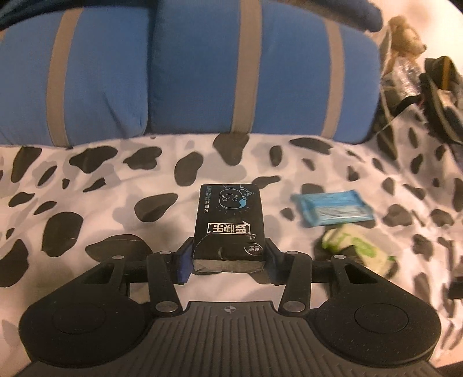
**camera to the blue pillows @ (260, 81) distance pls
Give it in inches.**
Roughly 15.2 inches.

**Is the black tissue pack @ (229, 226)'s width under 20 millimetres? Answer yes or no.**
No

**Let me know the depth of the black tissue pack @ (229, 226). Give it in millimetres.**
It's about 139 millimetres away.

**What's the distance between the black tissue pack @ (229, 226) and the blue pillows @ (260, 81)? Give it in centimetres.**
It comes to 35.2 centimetres.

